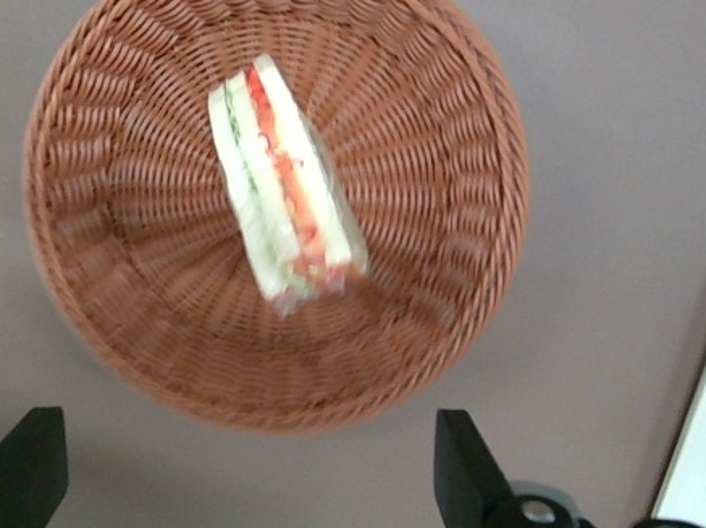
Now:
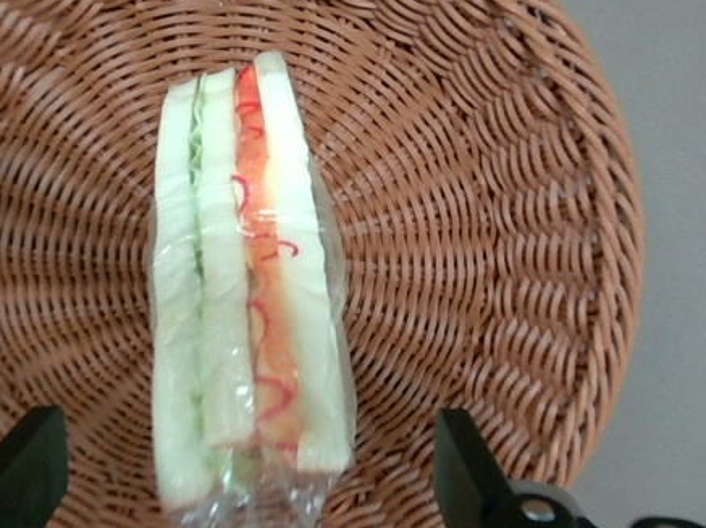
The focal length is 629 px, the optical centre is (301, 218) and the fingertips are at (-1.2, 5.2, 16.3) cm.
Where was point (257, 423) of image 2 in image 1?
[301, 248]
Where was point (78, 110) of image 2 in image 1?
[158, 124]
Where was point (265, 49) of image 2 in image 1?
[258, 53]
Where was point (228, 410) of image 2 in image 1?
[285, 246]
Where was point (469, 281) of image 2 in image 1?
[428, 162]
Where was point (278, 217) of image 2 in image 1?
[288, 147]
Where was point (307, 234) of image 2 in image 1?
[307, 152]
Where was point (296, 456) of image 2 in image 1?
[325, 258]
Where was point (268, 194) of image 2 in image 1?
[280, 137]
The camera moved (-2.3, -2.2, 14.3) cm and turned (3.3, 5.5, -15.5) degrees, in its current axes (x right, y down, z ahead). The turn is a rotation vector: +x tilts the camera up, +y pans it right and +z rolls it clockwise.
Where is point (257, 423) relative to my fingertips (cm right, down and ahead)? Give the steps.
In image 1: (301, 248)
Lens distortion: small
Without the rotation = (301, 248) rotated by (-3.3, -5.5, 15.5) degrees = (228, 275)
Parallax in y = 275 - 423 = -148 px
Pixels from centre = 275 - 218 = 57 px
Depth = (focal length * move down - pixels from centre * move ahead) / parallax = (629 * (-2.2) - 57 * 14.3) / (-148) = (-1383.8 - 815.1) / (-148) = -2198.9 / (-148) = 14.9 cm
Right of the camera = (x - centre x) * depth / focal length = (257 - 301) * 14.9 / 629 = -1.0 cm
Down from the camera = (y - centre y) * depth / focal length = (423 - 218) * 14.9 / 629 = 4.9 cm
From the fingertips = (right, down, depth) - fingertips = (-1.0, 4.9, 14.9) - (-1.2, 5.2, 16.3) = (0.2, -0.3, -1.4) cm
Would closing now pinch that exact spot? yes
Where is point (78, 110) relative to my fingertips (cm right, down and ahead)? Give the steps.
In image 1: (158, 124)
Lens distortion: small
Without the rotation = (158, 124) rotated by (-3.3, -5.5, 15.5) degrees = (121, 115)
Parallax in x = 121 - 78 = 43 px
Pixels from centre = 121 - 301 = -180 px
Depth = (focal length * move right - pixels from centre * move ahead) / parallax = (629 * (-2.3) - (-180) * 14.3) / 43 = (-1446.7 - (-2574)) / 43 = 1127.3 / 43 = 26.2 cm
Right of the camera = (x - centre x) * depth / focal length = (78 - 301) * 26.2 / 629 = -9.3 cm
Down from the camera = (y - centre y) * depth / focal length = (110 - 218) * 26.2 / 629 = -4.5 cm
From the fingertips = (right, down, depth) - fingertips = (-9.3, -4.5, 26.2) - (-1.2, 5.2, 16.3) = (-8.1, -9.7, 9.9) cm
Would closing now pinch that exact spot? no
